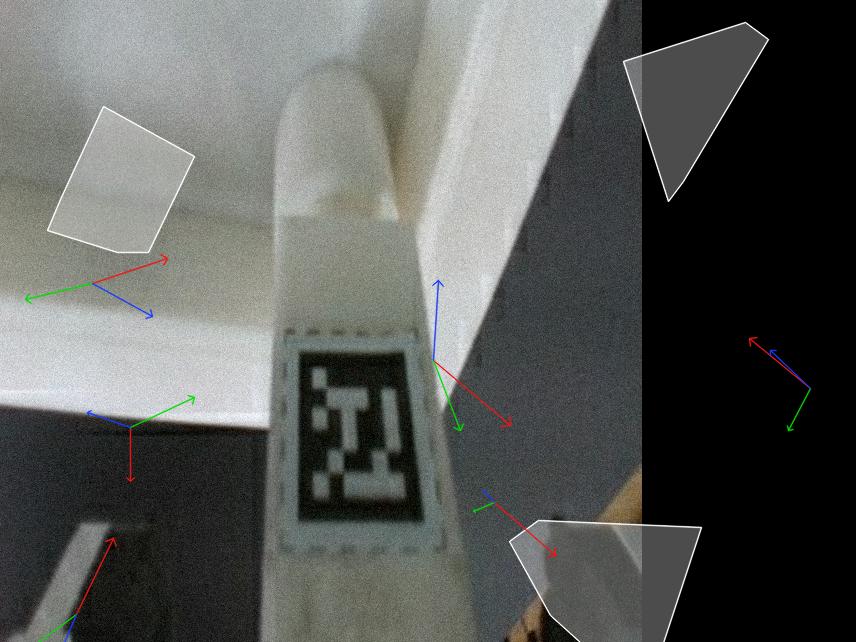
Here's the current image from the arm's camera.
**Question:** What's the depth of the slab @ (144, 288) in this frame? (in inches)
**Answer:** about 5.0 inches

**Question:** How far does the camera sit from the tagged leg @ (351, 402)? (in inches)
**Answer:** about 3.2 inches

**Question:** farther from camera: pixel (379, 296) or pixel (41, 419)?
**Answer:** pixel (41, 419)

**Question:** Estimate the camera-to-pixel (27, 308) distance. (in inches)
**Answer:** about 4.7 inches

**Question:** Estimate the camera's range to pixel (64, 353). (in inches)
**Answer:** about 5.0 inches

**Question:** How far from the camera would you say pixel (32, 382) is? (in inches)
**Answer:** about 5.2 inches

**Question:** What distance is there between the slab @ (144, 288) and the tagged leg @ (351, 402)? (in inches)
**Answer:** about 2.8 inches

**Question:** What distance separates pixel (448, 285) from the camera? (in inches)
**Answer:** about 5.0 inches

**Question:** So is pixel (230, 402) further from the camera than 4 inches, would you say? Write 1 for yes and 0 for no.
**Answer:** 1

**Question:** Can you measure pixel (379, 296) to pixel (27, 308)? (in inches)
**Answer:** about 3.7 inches

